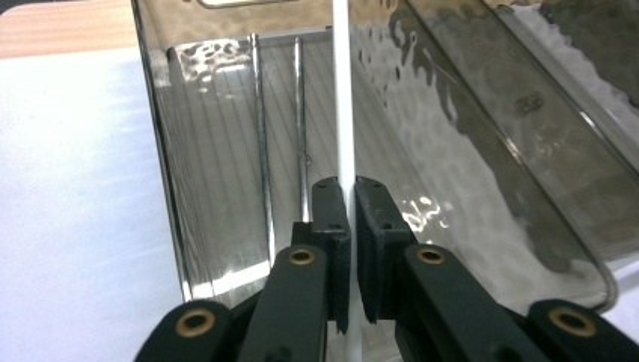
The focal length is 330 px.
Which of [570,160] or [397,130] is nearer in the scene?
[570,160]

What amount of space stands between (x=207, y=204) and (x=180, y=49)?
138mm

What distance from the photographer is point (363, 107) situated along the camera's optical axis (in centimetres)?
25.2

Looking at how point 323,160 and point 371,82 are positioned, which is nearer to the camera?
point 323,160

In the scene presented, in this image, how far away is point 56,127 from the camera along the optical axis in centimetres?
20.9

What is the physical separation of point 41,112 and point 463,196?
274 mm

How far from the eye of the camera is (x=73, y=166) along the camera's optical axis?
198 mm

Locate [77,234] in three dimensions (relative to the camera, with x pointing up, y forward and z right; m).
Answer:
(-0.029, 0.179, -0.134)

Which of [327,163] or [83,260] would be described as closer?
[83,260]

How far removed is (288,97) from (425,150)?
0.108 metres

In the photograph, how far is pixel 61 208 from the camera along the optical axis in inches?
7.27

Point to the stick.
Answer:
(342, 106)

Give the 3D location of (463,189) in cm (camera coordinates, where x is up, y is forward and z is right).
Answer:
(-0.5, 19.1, 8.4)

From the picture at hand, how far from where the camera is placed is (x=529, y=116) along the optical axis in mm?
200

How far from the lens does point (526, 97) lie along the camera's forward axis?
19.8cm

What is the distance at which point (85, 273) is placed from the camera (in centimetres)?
17.0

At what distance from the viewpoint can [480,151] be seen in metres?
0.172

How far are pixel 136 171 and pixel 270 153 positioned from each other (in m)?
0.084
